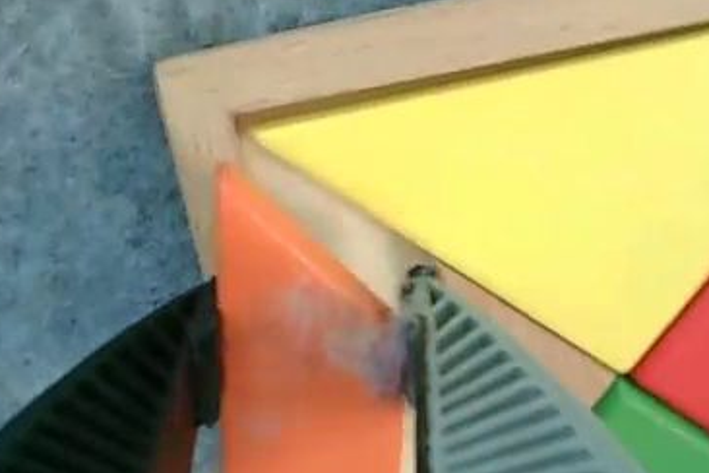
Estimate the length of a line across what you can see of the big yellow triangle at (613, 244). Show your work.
Physical span ≈ 4.8 cm
Endpoints: (575, 56), (637, 360)
Span in the image = √((637 - 575)² + (360 - 56)²) = 310 px
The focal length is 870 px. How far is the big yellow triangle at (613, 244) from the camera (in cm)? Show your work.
Depth = focal length · physical span / span in the image = 870 · 4.8 / 310 = 13.5 cm
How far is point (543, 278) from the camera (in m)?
0.130
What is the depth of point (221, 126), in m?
0.131
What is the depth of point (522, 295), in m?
0.131
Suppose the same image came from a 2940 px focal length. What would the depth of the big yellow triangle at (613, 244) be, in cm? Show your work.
Depth = focal length · physical span / span in the image = 2940 · 4.8 / 310 = 45.5 cm
